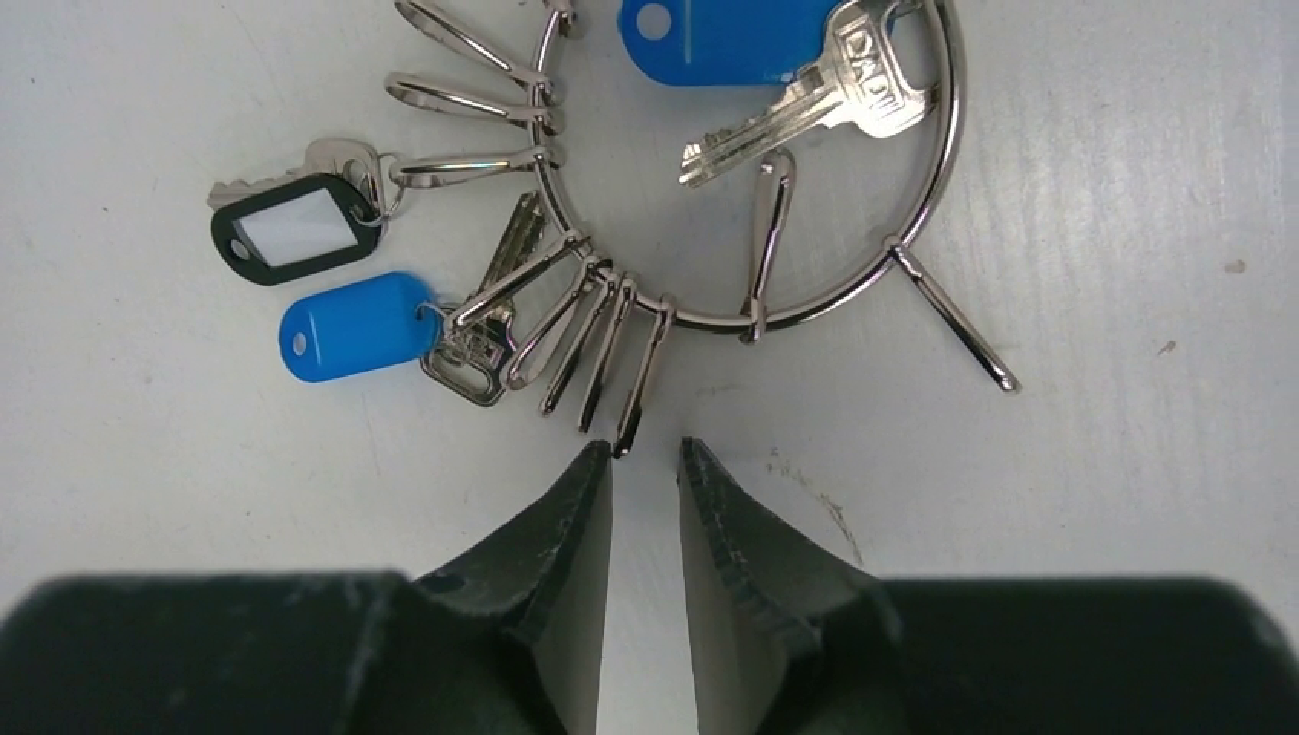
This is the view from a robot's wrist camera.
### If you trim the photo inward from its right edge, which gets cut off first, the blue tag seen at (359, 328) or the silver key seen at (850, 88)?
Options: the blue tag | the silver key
the silver key

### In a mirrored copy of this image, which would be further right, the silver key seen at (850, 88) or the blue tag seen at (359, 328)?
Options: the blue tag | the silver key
the blue tag

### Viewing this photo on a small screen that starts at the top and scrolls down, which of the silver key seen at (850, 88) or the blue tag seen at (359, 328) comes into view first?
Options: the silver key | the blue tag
the silver key

